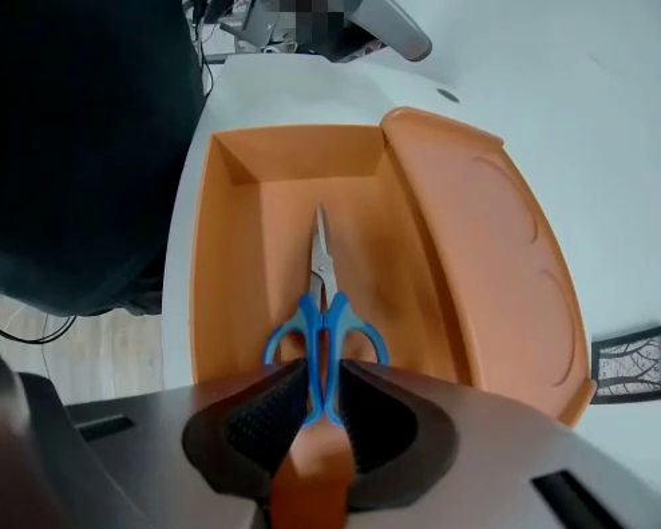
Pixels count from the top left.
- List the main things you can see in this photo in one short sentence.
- There is a pair of scissors, an open orange box with its lid, a white table, a gripper, some dark cables and a light wood-look floor.
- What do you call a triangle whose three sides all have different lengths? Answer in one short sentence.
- It is called a scalene triangle.
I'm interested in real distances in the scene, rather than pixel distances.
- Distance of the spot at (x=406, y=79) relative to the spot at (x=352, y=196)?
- 51 cm
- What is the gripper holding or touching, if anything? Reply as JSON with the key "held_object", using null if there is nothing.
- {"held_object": "blue-handled scissors"}
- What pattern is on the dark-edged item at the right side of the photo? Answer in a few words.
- Dark branch-like lines
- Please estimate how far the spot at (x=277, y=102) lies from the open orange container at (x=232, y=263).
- 27 cm
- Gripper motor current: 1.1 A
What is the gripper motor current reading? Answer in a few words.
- 1.1 A
